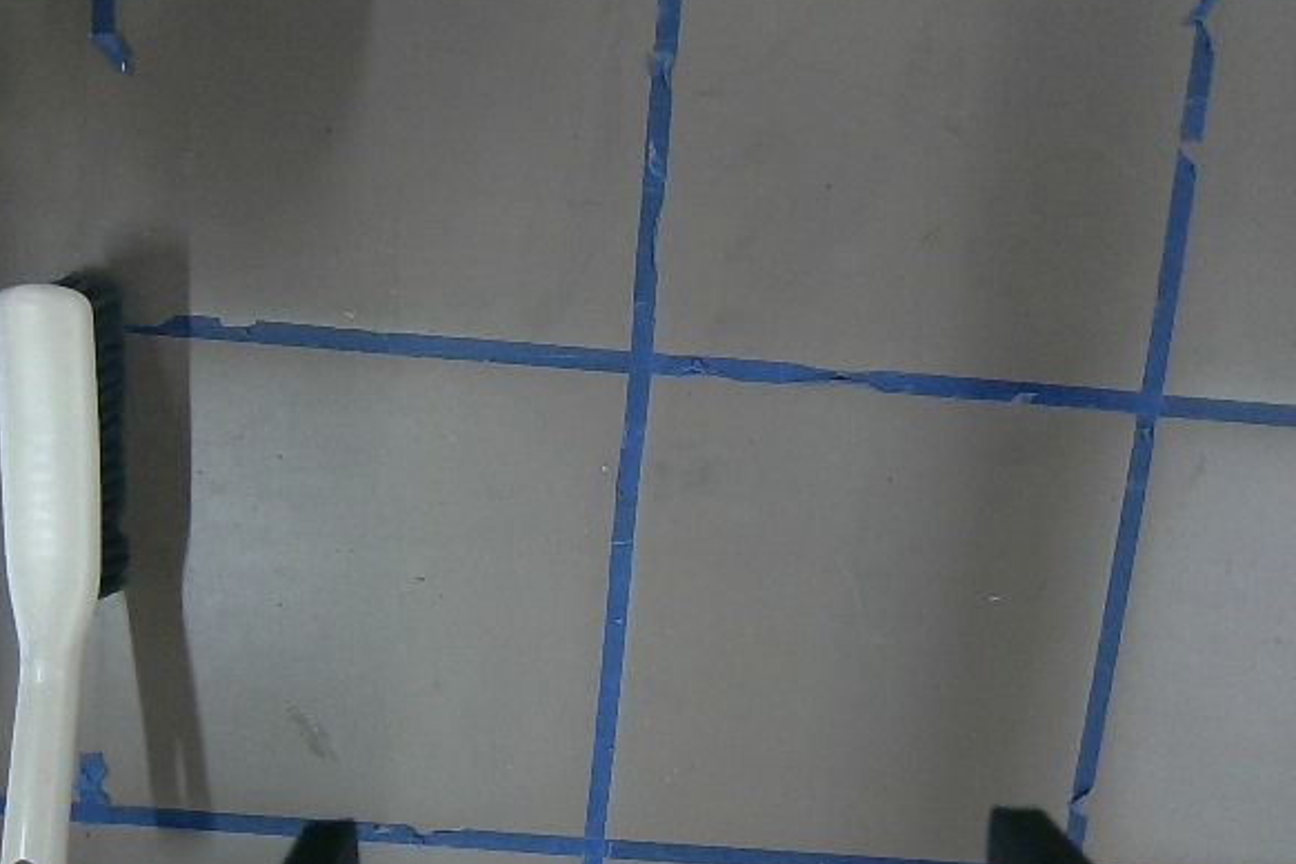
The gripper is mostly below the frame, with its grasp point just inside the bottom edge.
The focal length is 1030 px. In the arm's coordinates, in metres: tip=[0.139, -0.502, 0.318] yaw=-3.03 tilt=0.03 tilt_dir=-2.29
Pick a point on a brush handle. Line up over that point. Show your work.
Brush handle: pixel (47, 434)
Where the gripper would land: (604, 524)
Gap right in the image ≈ -0.224 m
Gap up in the image ≈ 0.053 m
Image right, in the arm's axes = (cos(yaw), sin(yaw)) = (cos(-3.03), sin(-3.03)) = (-0.994, -0.111)
Image up, in the arm's axes = (-sin(yaw), cos(yaw)) = (0.111, -0.994)
Move = gap right × image right + gap up × image up = -0.224 × (-0.994, -0.111) + 0.053 × (0.111, -0.994) = (0.229, -0.028) m
Goal = tip + move = (0.139, -0.502) + (0.229, -0.028) = (0.368, -0.530) m
Length of the move = √(0.229² + (-0.028)²) = 0.231 m
Lined up before moving (within 0.02 m)? 0.231 ≥ 0.02, so no
